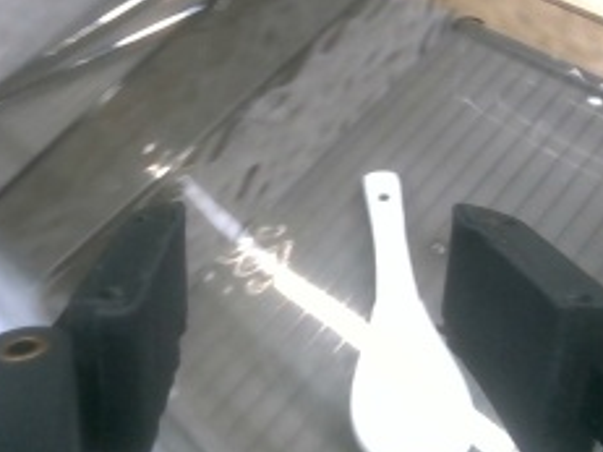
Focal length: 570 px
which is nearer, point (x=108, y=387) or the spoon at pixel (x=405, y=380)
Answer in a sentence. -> The nearer to the camera, of point (x=108, y=387) and the spoon at pixel (x=405, y=380), is point (x=108, y=387).
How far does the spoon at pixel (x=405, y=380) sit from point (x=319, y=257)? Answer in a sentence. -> Taking depth into account, point (x=319, y=257) and the spoon at pixel (x=405, y=380) are 6.8 cm apart.
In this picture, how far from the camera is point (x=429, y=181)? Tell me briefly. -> From the lens, point (x=429, y=181) is about 27.1 cm away.
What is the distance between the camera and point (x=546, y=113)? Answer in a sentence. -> From where the picture was taken, point (x=546, y=113) is about 28.2 cm away.
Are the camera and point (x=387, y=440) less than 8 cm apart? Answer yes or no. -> no
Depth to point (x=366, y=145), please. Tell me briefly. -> The scene depth at point (x=366, y=145) is 28.4 cm.
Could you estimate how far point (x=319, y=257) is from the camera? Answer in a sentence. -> In this image, the depth of point (x=319, y=257) is roughly 25.9 cm.
